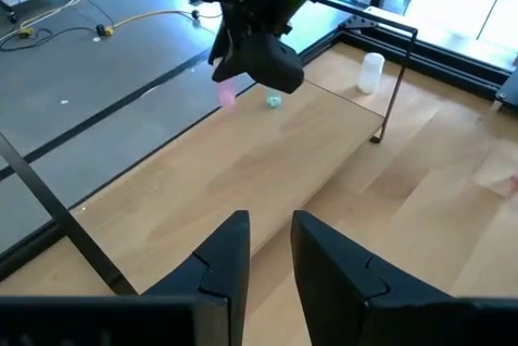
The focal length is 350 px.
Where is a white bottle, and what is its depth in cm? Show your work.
Location: (371, 65)
Edge pixels: (366, 92), (375, 53)
Size in pixels = sqrt((375 - 366)^2 + (92 - 53)^2) = 40 px
True size: about 6.6 cm
Depth = focal length * true size / size in pixels = 350 * 6.6 / 40 = 57.8 cm
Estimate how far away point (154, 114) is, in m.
1.998
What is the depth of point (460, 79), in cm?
60.9
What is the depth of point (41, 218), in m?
1.550
